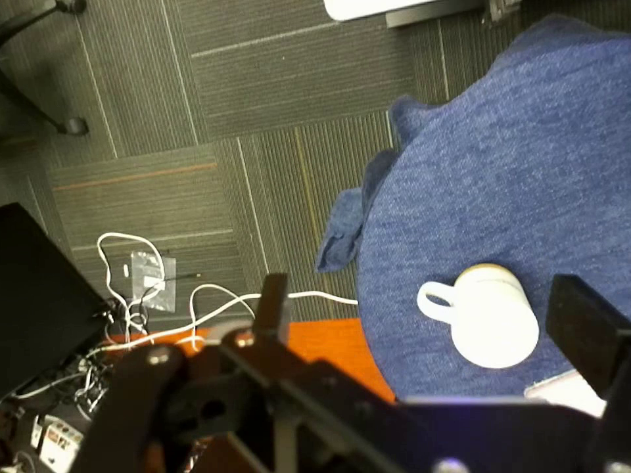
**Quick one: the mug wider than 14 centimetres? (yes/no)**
no

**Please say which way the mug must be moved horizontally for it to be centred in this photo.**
left

